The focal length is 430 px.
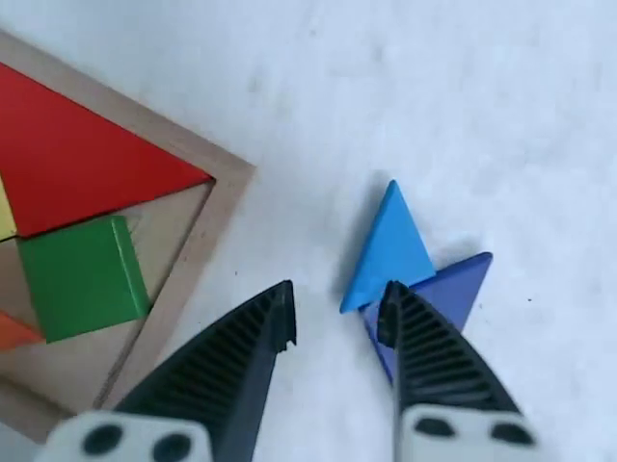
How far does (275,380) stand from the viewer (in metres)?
0.153

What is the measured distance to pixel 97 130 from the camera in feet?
0.463

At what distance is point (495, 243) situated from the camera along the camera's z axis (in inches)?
5.80

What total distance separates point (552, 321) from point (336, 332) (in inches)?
2.89

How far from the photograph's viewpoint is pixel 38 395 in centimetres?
15.3

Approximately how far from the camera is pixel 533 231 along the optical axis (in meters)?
0.146

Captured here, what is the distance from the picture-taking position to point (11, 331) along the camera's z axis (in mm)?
147

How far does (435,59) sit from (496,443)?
0.117 meters

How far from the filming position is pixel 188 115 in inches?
5.84

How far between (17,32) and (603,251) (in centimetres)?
21.3

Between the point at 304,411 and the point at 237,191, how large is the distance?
0.080 meters

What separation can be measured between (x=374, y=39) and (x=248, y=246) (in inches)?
3.20

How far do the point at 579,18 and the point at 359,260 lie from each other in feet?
0.350

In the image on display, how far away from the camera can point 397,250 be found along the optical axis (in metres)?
0.141

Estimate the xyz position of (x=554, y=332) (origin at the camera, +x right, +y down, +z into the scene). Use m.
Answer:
(0.080, 0.034, 0.148)

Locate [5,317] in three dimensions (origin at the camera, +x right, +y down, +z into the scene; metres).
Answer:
(-0.106, 0.029, 0.146)

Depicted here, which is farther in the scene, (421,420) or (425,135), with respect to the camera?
(425,135)

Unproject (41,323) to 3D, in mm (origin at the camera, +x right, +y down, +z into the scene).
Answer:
(-92, 31, 145)

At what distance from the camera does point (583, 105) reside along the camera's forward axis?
0.143 metres

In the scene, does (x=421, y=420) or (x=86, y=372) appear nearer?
(x=421, y=420)
